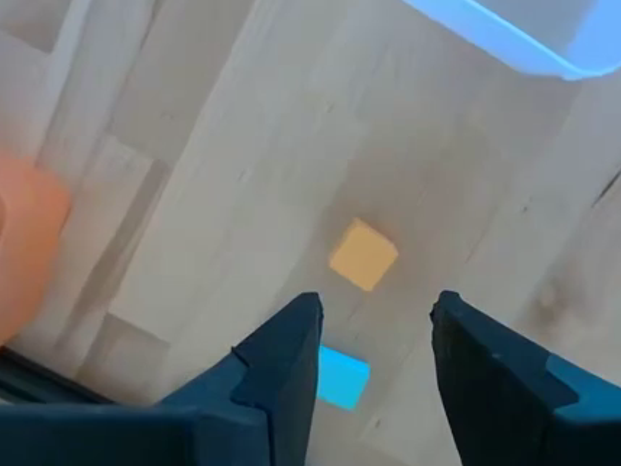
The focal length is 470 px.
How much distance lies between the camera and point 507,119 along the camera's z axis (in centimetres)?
28.1

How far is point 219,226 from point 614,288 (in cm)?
25.8

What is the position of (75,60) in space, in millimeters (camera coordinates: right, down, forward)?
(-140, -104, 286)

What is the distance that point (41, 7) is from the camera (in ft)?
0.924

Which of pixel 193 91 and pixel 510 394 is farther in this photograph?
pixel 193 91

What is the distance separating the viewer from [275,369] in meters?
0.070

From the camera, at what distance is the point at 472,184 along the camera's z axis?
28.8cm

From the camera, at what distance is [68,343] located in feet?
1.035

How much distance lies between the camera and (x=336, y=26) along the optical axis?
0.905 feet

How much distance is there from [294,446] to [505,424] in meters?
0.039

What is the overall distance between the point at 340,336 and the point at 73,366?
0.595 ft

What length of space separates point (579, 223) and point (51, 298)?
1.131 feet

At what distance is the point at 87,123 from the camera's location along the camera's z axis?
29.2cm

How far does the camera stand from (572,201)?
0.942 feet

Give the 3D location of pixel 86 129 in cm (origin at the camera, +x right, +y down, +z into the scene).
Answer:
(-13.7, -6.3, 29.3)

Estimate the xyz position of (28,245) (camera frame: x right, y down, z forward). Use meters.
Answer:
(-0.162, 0.007, 0.273)

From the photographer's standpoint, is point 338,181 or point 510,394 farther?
point 338,181

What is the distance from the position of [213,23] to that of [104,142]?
98 mm

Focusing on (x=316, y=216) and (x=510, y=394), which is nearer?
(x=510, y=394)

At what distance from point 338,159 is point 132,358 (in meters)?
0.189

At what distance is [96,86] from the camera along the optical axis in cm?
28.8
